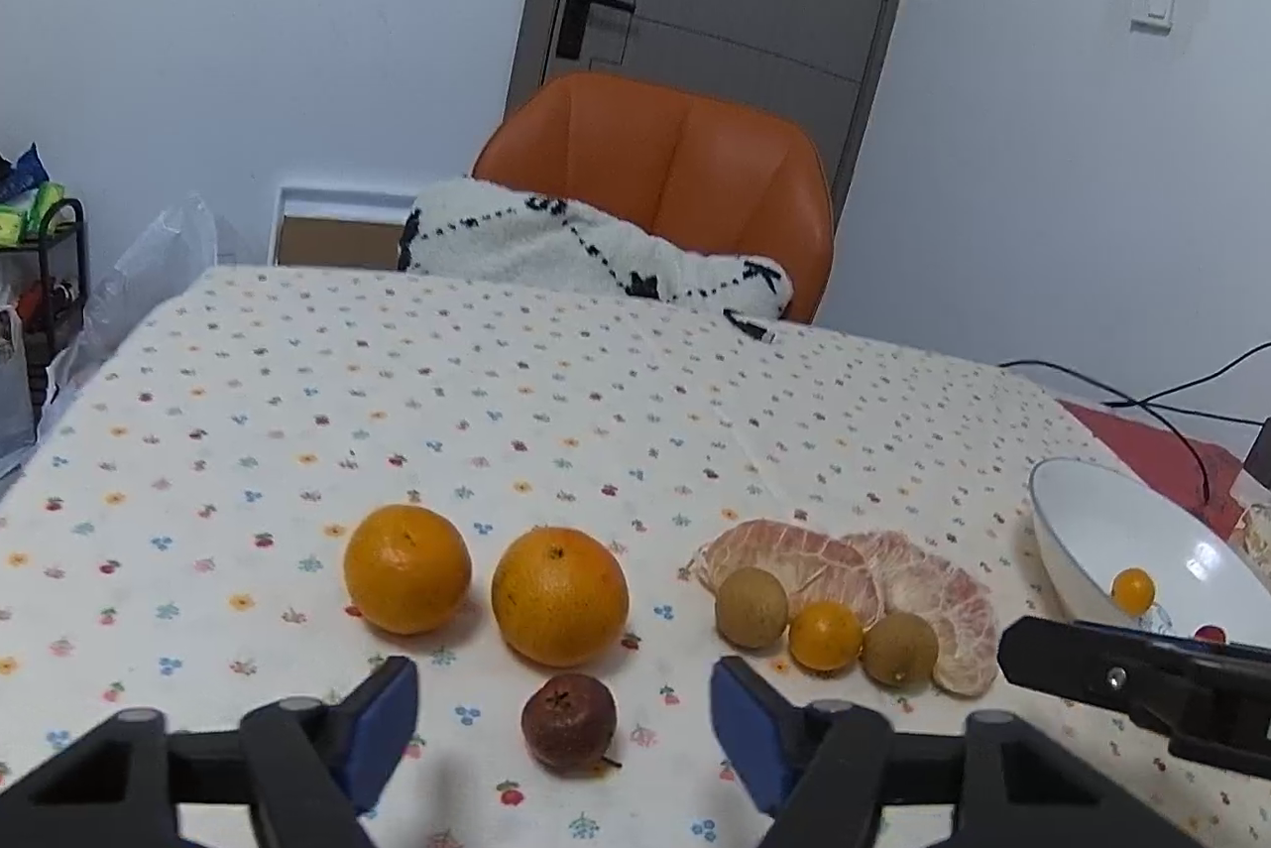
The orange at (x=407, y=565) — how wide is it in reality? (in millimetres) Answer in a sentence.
The real-world width of the orange at (x=407, y=565) is close to 38 millimetres.
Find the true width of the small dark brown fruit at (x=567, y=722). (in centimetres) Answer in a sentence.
The small dark brown fruit at (x=567, y=722) is roughly 2.5 centimetres across.
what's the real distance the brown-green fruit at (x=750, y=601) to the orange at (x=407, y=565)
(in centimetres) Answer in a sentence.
The distance separating the brown-green fruit at (x=750, y=601) and the orange at (x=407, y=565) is roughly 10.9 centimetres.
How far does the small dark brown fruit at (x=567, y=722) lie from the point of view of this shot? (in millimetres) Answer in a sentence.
The small dark brown fruit at (x=567, y=722) is at a depth of 181 millimetres.
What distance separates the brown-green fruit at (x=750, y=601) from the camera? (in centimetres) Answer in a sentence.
The estimated depth of the brown-green fruit at (x=750, y=601) from the camera is 23.4 centimetres.
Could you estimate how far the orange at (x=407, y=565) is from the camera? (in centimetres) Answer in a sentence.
Along the camera's viewing axis, the orange at (x=407, y=565) is 20.4 centimetres out.
